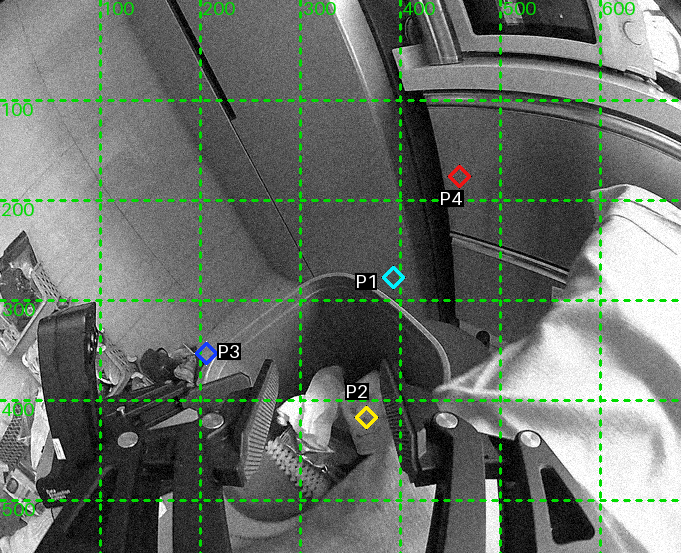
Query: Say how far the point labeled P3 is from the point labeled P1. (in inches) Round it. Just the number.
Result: 41
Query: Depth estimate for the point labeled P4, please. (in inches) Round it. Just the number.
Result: 21
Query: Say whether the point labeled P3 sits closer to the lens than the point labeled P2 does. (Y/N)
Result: N.
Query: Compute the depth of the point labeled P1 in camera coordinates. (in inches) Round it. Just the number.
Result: 31
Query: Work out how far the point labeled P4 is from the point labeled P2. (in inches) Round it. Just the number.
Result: 19
